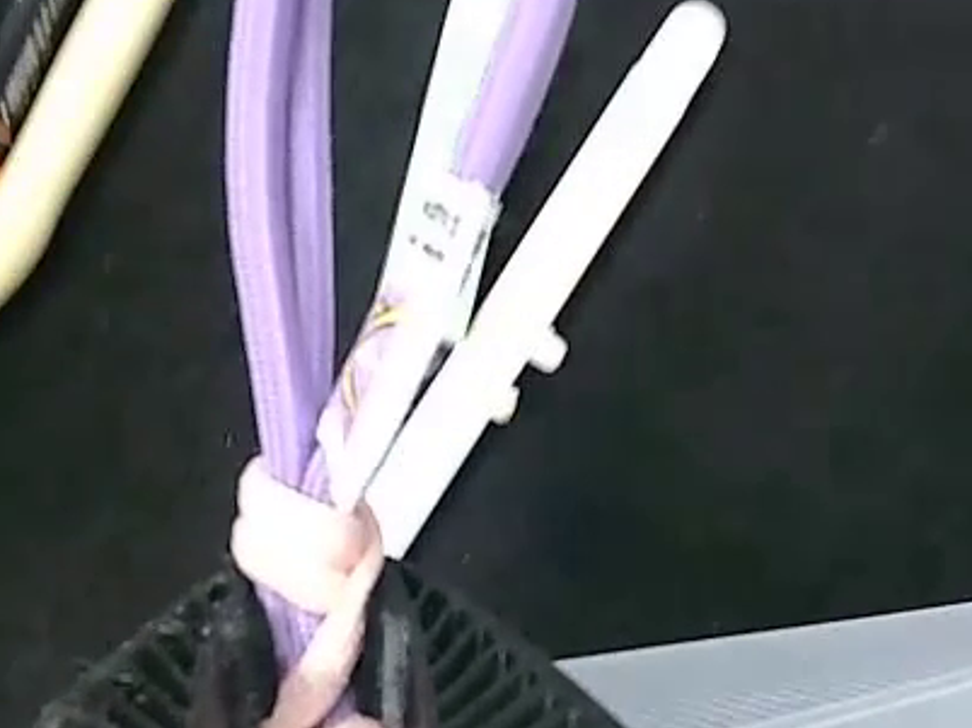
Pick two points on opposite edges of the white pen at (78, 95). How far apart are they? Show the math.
True size ≈ 1.3 cm
Opposite edges: (46, 78), (114, 114)
Apparent size = √((114 − 46)² + (114 − 78)²) = 77 px
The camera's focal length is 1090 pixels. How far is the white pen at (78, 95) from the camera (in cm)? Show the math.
Depth = focal length × true size / apparent size = 1090 × 1.3 / 77 = 18.4 cm
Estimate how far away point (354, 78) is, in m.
0.20
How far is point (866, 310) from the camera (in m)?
0.20
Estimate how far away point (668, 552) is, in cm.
20.3
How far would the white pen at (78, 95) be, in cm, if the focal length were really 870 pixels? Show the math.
Depth = focal length × true size / apparent size = 870 × 1.3 / 77 = 14.7 cm
